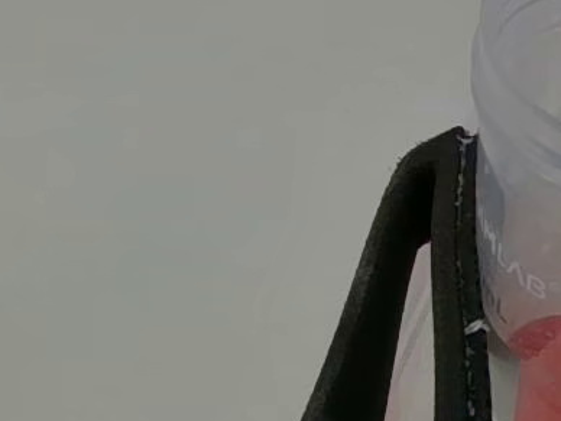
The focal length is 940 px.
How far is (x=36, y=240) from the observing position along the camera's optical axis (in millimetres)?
239

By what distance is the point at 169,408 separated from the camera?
0.677ft

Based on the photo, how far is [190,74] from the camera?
0.872ft

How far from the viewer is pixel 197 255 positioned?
22.9 cm

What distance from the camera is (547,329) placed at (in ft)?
0.41

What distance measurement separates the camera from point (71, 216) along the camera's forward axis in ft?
0.80

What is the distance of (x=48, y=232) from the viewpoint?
24.0 centimetres

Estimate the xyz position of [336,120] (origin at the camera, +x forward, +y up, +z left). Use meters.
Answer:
(0.248, 0.023, -0.015)

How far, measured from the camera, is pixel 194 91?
0.860 ft

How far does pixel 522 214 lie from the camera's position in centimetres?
11.6

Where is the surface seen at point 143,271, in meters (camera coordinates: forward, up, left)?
(0.229, -0.014, 0.029)

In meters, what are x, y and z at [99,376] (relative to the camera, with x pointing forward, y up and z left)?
(0.214, -0.035, 0.036)

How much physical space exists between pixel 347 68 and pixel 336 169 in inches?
1.37
